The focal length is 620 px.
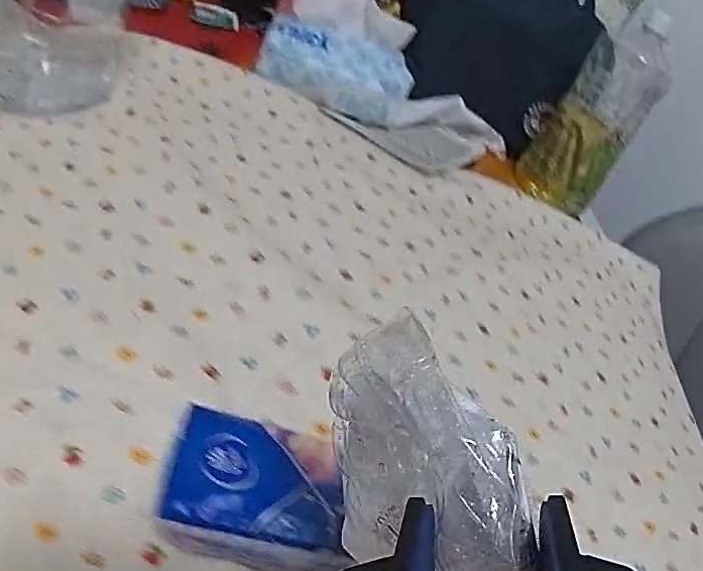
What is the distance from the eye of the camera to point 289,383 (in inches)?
10.69

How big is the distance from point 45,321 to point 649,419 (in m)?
0.355

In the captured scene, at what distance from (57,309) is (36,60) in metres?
0.200

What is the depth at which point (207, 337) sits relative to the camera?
27.5cm

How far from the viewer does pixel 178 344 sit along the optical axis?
0.264 metres

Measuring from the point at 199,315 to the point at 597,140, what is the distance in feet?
1.482

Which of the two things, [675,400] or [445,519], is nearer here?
[445,519]

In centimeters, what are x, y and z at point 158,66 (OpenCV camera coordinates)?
(-17.0, -18.7, 49.1)

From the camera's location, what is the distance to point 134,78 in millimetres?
464

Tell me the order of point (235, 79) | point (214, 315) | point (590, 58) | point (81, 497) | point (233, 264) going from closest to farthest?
point (81, 497) → point (214, 315) → point (233, 264) → point (235, 79) → point (590, 58)

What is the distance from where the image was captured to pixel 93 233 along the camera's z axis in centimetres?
30.0

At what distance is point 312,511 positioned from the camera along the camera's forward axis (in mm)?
194

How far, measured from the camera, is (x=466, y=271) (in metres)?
0.417

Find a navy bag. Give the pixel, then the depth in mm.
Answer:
(503, 36), 606 mm

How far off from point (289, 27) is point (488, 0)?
0.218m

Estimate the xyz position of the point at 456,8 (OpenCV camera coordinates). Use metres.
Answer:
(0.098, -0.295, 0.605)

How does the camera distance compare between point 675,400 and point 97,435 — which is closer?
point 97,435

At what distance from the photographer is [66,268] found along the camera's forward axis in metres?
0.273

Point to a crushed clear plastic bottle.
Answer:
[427, 449]

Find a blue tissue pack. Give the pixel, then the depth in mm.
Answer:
(244, 490), 194 mm
